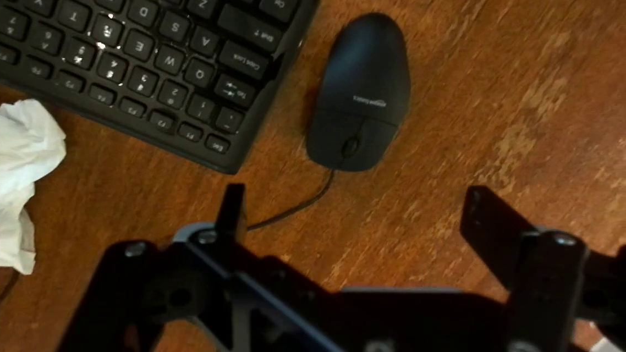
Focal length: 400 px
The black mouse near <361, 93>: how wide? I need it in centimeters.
6.0 cm
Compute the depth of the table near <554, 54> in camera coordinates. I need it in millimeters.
284 mm
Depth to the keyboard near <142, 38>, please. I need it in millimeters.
235 mm
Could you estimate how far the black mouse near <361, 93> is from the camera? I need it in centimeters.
24.9 cm
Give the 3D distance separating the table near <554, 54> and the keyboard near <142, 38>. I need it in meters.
0.278 m
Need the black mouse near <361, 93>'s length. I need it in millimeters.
106 mm
